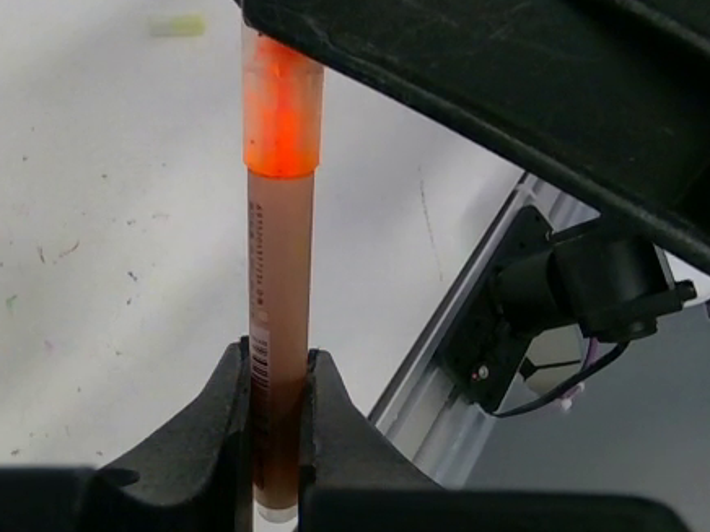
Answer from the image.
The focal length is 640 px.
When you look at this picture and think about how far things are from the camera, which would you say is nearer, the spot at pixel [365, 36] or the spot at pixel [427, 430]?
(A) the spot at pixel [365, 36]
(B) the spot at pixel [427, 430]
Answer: A
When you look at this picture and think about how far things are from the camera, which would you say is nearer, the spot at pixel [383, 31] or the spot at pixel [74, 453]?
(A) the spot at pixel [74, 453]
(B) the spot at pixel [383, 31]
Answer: B
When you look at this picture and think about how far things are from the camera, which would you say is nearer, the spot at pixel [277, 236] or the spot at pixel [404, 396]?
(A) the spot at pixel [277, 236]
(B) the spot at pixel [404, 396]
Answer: A
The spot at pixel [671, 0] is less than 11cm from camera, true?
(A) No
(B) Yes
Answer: B
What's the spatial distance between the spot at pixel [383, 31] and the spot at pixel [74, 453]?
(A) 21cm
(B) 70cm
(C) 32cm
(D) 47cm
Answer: C
